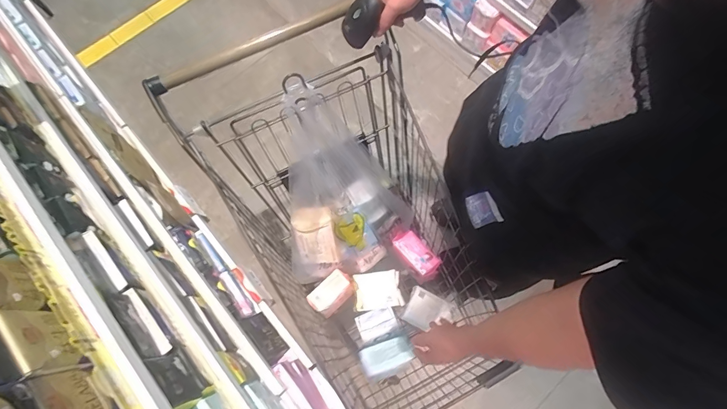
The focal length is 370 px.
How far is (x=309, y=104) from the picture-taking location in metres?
0.74

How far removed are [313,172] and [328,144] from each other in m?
0.10

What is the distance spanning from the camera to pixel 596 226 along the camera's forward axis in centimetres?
27.6

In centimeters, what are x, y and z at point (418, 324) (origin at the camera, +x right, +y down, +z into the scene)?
(14.2, 30.8, 94.3)

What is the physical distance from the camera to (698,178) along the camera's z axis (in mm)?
222

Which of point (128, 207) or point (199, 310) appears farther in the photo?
point (128, 207)

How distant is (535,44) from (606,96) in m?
0.16

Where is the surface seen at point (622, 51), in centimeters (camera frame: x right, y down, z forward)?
(17.0, -10.0, 24.2)

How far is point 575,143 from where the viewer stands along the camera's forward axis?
0.29 metres

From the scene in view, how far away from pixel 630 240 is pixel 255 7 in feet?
6.82

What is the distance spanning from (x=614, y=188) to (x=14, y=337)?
60.8 centimetres

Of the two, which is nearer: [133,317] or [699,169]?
[699,169]

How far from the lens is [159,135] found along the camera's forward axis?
161.3cm

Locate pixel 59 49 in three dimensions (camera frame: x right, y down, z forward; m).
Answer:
(-1.249, -0.637, 1.511)

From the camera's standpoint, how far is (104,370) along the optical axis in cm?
47.9

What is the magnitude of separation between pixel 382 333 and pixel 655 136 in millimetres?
743

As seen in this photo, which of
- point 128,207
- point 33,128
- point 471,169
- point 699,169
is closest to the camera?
point 699,169

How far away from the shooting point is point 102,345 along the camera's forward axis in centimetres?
51.4

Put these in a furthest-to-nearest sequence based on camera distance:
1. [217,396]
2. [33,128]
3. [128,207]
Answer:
1. [128,207]
2. [33,128]
3. [217,396]

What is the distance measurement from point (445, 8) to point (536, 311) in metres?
1.61

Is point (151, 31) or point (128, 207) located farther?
point (151, 31)

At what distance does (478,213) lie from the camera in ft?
1.94

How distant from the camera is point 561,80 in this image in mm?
333
